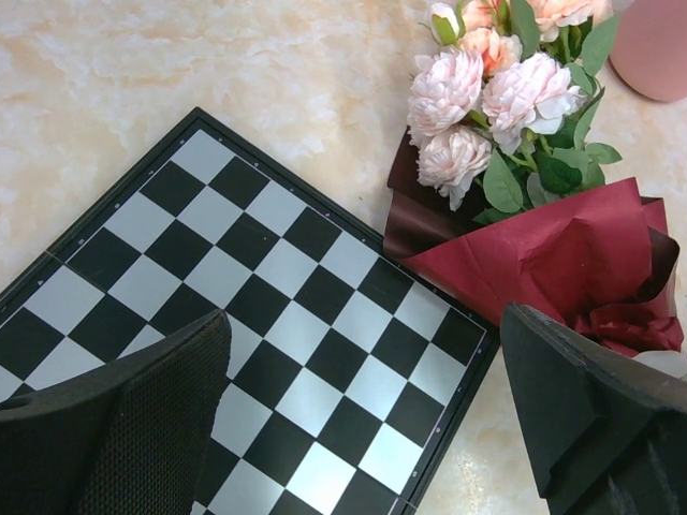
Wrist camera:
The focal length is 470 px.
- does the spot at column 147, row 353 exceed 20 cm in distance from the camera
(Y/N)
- N
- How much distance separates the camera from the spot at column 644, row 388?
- 7.9 cm
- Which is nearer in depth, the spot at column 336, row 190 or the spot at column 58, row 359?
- the spot at column 58, row 359
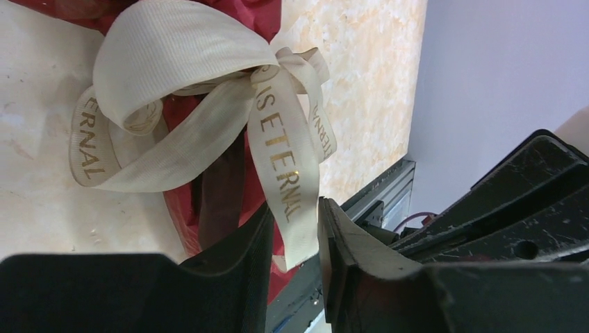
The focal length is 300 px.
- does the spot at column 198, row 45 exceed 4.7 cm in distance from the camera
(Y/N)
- Y
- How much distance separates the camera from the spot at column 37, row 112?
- 13.9 cm
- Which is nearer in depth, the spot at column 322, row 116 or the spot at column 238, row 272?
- the spot at column 238, row 272
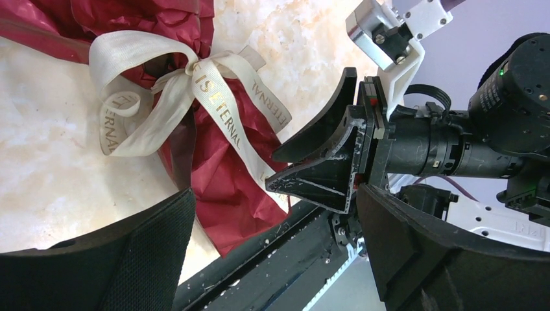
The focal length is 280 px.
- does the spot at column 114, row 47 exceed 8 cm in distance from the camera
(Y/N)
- Y
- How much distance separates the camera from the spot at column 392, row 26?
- 17.5 cm
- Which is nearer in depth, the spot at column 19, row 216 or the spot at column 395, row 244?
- the spot at column 395, row 244
